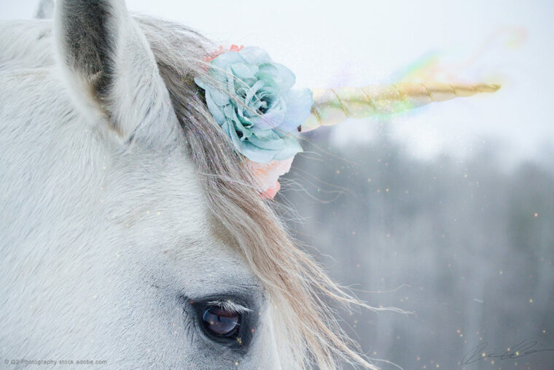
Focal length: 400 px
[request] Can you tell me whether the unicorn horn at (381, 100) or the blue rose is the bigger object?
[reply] the unicorn horn
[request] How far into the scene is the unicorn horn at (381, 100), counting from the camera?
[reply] approx. 409 mm
